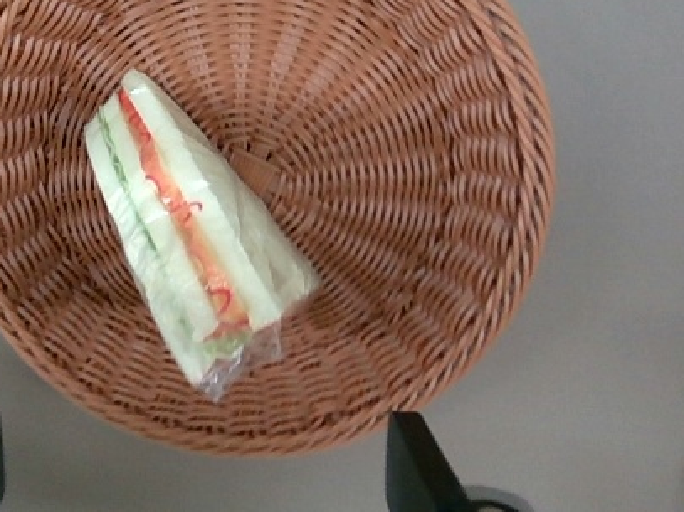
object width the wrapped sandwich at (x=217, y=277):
63 mm.
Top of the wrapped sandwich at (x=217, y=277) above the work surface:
129 mm.
